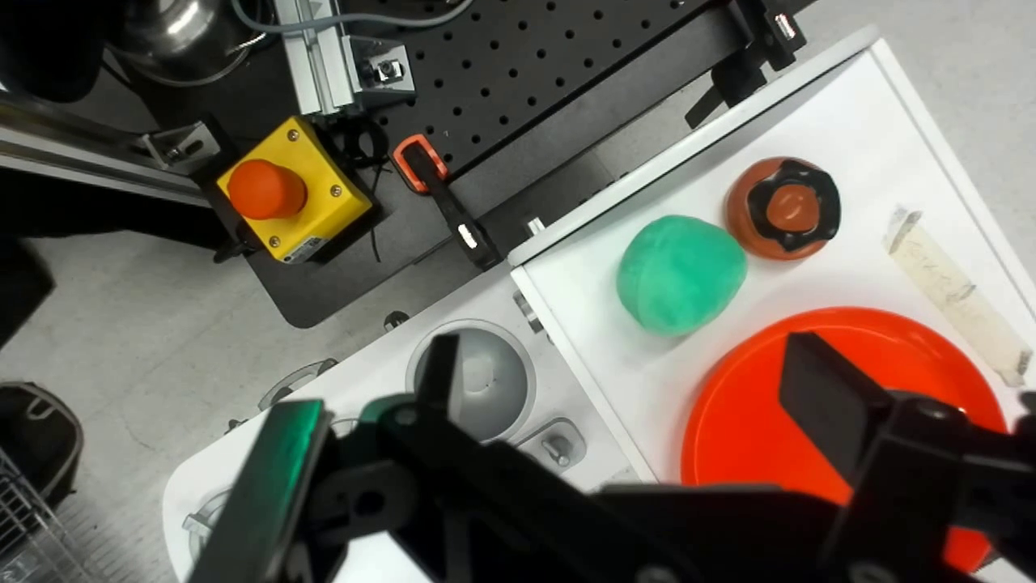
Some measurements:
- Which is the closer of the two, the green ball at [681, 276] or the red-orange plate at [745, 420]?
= green ball
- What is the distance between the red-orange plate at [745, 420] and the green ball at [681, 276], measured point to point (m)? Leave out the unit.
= 0.114
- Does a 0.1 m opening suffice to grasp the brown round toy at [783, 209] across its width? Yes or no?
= yes
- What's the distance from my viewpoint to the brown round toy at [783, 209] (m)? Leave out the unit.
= 0.329
